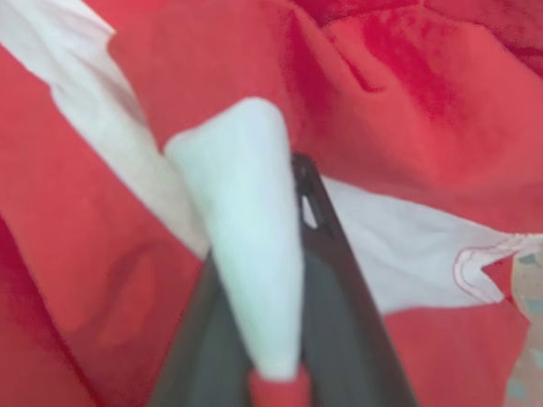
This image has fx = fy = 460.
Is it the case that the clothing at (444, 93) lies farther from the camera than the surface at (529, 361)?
No.
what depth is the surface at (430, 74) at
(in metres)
In camera coordinates, the surface at (430, 74) has a depth of 0.09 m.
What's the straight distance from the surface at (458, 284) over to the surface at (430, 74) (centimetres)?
The actual distance between the surface at (458, 284) and the surface at (430, 74) is close to 7 cm.
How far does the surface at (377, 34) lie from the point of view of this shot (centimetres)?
Along the camera's viewing axis, the surface at (377, 34) is 9 cm out.
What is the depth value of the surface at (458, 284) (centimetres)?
The z-distance from the camera to the surface at (458, 284) is 13 cm.
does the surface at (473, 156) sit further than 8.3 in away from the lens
No.
